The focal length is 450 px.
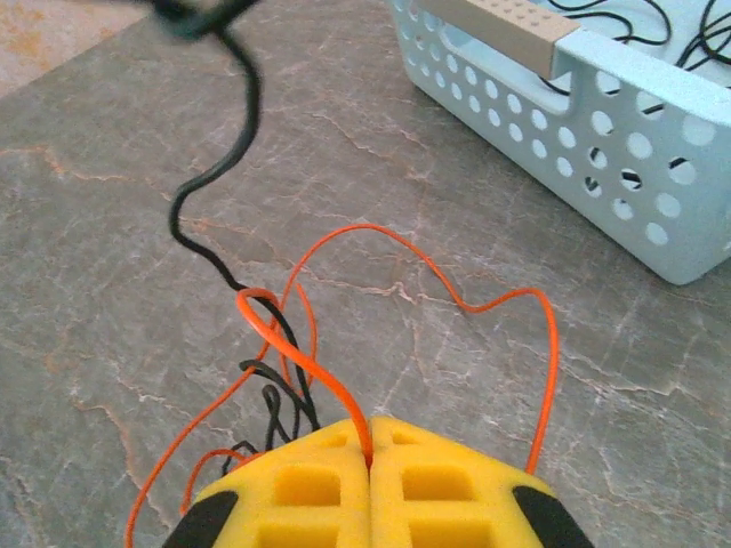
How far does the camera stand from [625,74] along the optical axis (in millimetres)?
113

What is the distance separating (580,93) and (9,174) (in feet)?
1.300

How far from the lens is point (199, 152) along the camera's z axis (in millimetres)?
290

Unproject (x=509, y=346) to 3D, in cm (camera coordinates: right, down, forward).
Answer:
(5.2, 2.9, 16.7)

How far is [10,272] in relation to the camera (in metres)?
0.270

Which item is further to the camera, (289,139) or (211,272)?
(289,139)

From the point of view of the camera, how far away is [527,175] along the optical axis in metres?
0.211

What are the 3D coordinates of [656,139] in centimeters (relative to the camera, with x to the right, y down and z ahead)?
(8.2, -3.7, 12.7)

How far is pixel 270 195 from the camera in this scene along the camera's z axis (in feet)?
0.815

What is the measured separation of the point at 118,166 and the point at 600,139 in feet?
0.978

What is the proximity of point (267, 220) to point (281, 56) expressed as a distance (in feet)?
0.543

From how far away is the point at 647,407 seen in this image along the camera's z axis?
0.474 feet

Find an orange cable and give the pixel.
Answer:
(300, 356)

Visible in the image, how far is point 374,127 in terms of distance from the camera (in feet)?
0.852

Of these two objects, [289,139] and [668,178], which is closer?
[668,178]

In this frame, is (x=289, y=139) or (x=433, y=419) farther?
(x=289, y=139)

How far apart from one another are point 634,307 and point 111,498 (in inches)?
8.38

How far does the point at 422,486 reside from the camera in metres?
0.072
